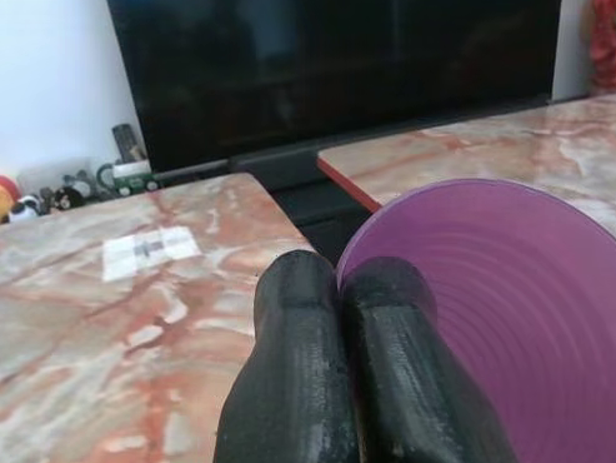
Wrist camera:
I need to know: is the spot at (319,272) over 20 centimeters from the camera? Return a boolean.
False
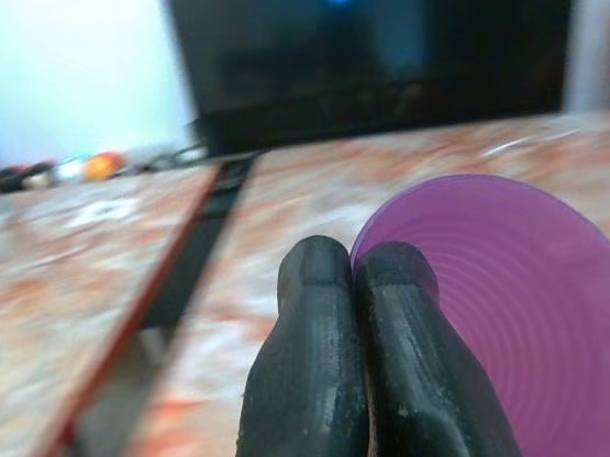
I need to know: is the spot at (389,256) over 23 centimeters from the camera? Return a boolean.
False
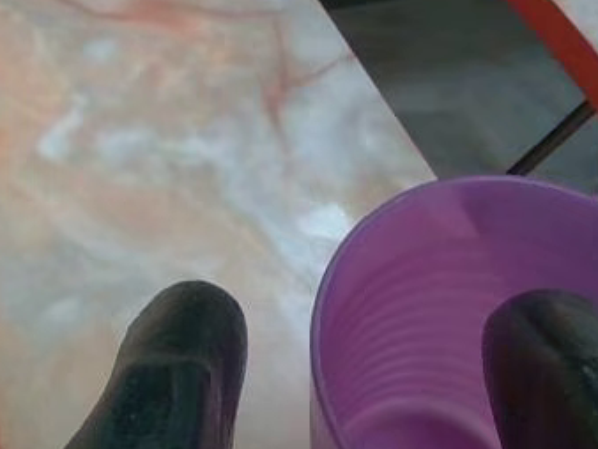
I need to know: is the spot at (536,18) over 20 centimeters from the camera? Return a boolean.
True
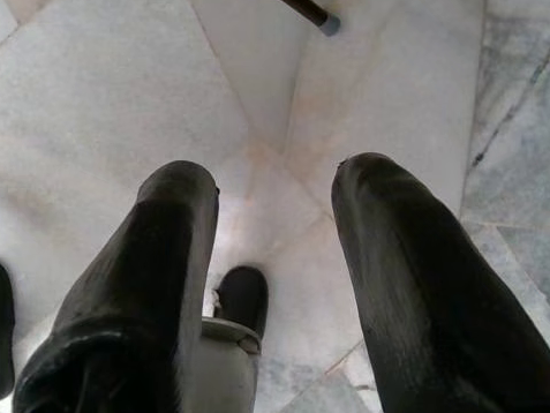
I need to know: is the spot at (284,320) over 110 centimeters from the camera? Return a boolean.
False
